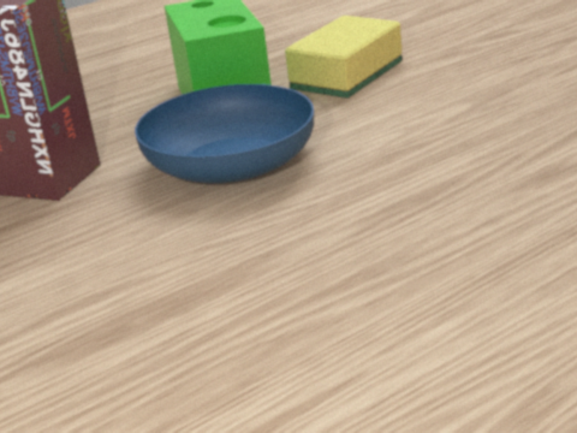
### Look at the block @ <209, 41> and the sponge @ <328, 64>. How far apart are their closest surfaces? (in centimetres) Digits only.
2.4

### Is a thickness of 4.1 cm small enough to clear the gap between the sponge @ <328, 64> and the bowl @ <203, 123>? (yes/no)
Yes

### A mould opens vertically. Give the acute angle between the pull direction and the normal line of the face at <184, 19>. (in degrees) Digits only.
0

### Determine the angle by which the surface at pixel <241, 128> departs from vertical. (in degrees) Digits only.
61

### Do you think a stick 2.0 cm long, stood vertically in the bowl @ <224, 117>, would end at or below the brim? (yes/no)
Yes

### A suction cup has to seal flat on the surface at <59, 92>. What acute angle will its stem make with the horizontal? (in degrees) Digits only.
0

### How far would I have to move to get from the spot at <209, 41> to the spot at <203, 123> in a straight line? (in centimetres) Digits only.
6.2

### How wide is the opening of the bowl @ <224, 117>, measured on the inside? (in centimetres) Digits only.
12.4

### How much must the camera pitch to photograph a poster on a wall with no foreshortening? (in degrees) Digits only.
28

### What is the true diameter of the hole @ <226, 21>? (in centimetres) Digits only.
3.1

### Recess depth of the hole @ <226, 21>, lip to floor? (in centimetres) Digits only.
0.5

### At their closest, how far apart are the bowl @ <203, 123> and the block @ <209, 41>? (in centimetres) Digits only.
0.9

